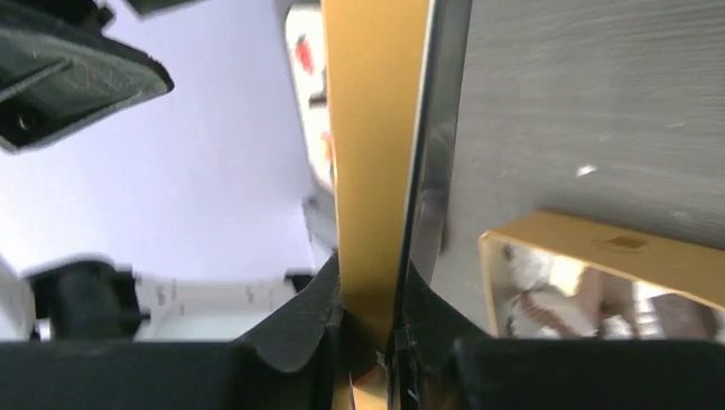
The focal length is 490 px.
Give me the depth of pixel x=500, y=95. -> 353 millimetres.
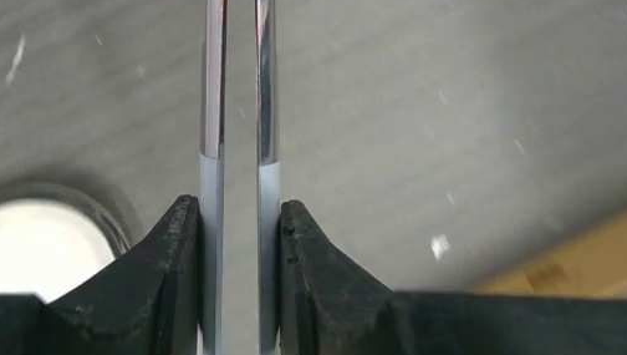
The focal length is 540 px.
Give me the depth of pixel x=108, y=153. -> 264 millimetres.
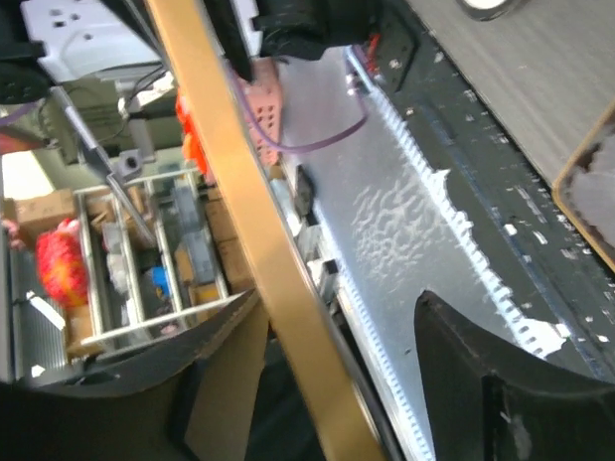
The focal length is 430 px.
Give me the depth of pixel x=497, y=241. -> 384 millimetres.
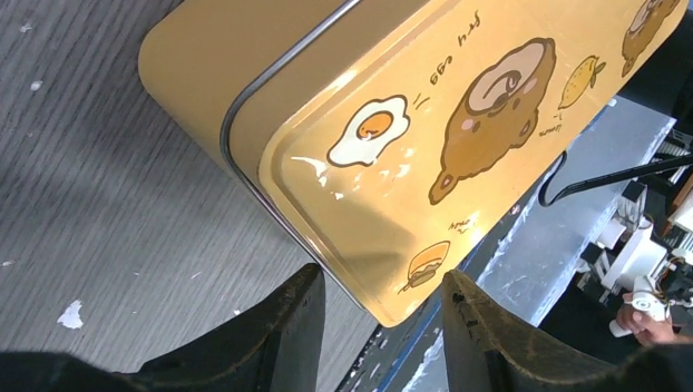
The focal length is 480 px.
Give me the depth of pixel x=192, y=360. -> 75 millimetres.
